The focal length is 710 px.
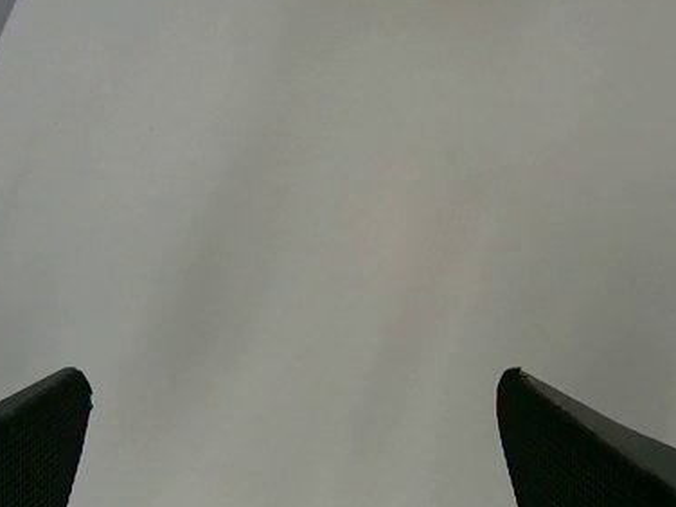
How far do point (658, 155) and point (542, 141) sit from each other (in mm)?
64

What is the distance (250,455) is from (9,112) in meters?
0.484

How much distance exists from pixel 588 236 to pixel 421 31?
191 millimetres

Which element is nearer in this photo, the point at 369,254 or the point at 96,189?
the point at 369,254

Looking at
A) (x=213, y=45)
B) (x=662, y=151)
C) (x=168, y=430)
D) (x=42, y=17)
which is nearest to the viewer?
(x=662, y=151)

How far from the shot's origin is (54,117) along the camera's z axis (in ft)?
2.207

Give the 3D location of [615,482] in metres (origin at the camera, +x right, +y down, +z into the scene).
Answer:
(0.037, 0.031, 0.095)

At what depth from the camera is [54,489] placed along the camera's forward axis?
126 millimetres

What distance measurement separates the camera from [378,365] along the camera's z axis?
41.7cm

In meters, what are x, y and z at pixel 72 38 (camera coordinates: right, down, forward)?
(-0.266, -0.215, 0.704)

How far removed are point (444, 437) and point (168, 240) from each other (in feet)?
0.885

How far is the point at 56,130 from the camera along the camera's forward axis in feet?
2.179

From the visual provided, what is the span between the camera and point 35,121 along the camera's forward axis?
689mm

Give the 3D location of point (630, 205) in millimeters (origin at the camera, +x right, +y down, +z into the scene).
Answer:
(153, -25, 380)

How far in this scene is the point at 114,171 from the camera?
23.65 inches

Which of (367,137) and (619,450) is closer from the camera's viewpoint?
(619,450)

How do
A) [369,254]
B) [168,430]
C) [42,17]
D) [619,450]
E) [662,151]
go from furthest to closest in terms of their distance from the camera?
[42,17] > [168,430] > [369,254] > [662,151] > [619,450]

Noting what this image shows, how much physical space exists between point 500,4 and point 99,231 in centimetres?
35.5

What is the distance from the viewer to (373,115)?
1.585ft

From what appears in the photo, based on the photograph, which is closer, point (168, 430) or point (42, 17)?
point (168, 430)

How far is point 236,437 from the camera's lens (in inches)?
17.65

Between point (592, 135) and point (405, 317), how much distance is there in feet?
0.478

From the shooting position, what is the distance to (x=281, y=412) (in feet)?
1.437
